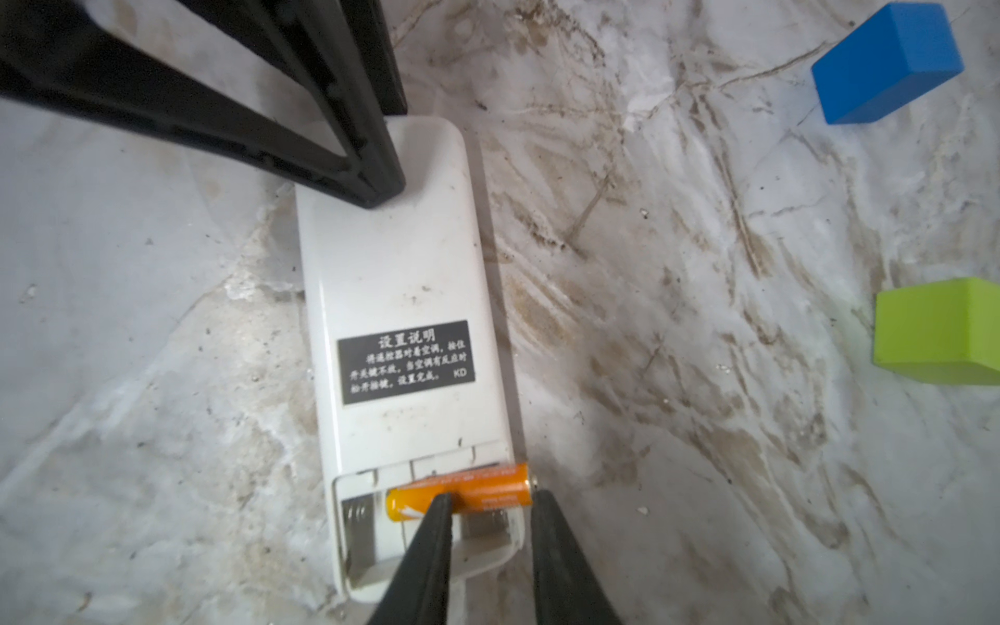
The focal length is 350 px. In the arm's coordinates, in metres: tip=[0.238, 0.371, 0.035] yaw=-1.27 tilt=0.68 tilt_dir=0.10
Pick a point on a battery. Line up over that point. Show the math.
Battery: at (495, 487)
Going straight down, the gripper lands at: (487, 510)
Gap right in the picture ≈ 0.001 m
Gap up in the picture ≈ 0.007 m
Picture right, in the arm's axes = (cos(yaw), sin(yaw)) = (cos(-1.27), sin(-1.27)) = (0.296, -0.955)
Picture up, in the arm's axes = (-sin(yaw), cos(yaw)) = (0.955, 0.296)
Move = gap right × picture right + gap up × picture up = 0.001 × (0.296, -0.955) + 0.007 × (0.955, 0.296) = (0.007, 0.001) m
New position = tip + move = (0.238, 0.371) + (0.007, 0.001) = (0.245, 0.372) m
Distance to move = √(0.007² + 0.001²) = 0.007 m
Lined up already (within 0.02 m)? 0.007 < 0.02, so yes
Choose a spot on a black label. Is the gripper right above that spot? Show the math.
Black label: at (418, 359)
Going straight down, the gripper lands at: (487, 510)
Gap right in the picture ≈ -0.019 m
Gap up in the picture ≈ 0.038 m
Picture right, in the arm's axes = (cos(yaw), sin(yaw)) = (cos(-1.27), sin(-1.27)) = (0.296, -0.955)
Picture up, in the arm's axes = (-sin(yaw), cos(yaw)) = (0.955, 0.296)
Move = gap right × picture right + gap up × picture up = -0.019 × (0.296, -0.955) + 0.038 × (0.955, 0.296) = (0.031, 0.029) m
New position = tip + move = (0.238, 0.371) + (0.031, 0.029) = (0.269, 0.400) m
Distance to move = √(0.031² + 0.029²) = 0.042 m
Lined up (within 0.02 m)? 0.042 ≥ 0.02, so no
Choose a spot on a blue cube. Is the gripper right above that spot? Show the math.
Blue cube: at (897, 57)
Going straight down, the gripper lands at: (487, 510)
Gap right in the picture ≈ 0.162 m
Gap up in the picture ≈ 0.149 m
Picture right, in the arm's axes = (cos(yaw), sin(yaw)) = (cos(-1.27), sin(-1.27)) = (0.296, -0.955)
Picture up, in the arm's axes = (-sin(yaw), cos(yaw)) = (0.955, 0.296)
Move = gap right × picture right + gap up × picture up = 0.162 × (0.296, -0.955) + 0.149 × (0.955, 0.296) = (0.190, -0.111) m
New position = tip + move = (0.238, 0.371) + (0.190, -0.111) = (0.428, 0.260) m
Distance to move = √(0.190² + (-0.111)²) = 0.220 m
Lined up (within 0.02 m)? 0.220 ≥ 0.02, so no
